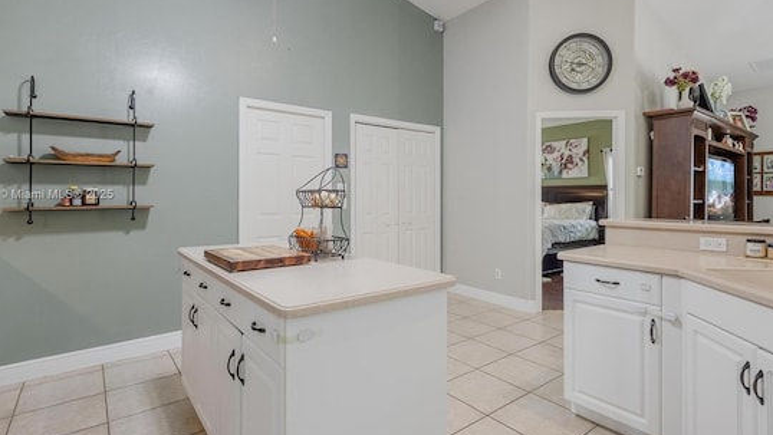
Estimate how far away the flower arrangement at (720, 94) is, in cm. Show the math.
Edge pixels: (720, 76), (720, 109)
True size ~ 38.4 cm
Size in pixels = 109 - 76 = 33 px
Focal length ~ 400 px
Distance from the camera = focal length * true size / size in pixels = 400 * 38.4 / 33 = 465.5 cm
